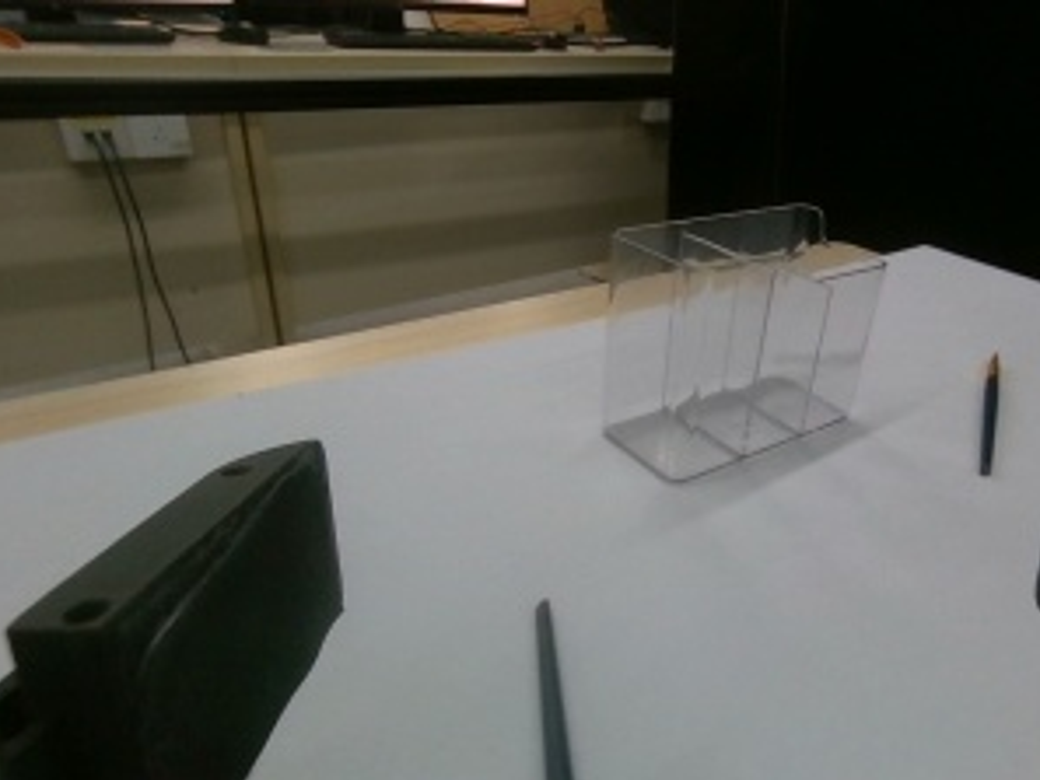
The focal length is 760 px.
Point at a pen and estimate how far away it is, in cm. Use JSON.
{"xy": [992, 376], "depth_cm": 44.6}
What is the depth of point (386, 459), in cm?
34.6
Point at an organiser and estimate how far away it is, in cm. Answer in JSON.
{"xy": [744, 302], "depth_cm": 31.2}
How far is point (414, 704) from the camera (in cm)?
23.0
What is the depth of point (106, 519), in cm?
29.6
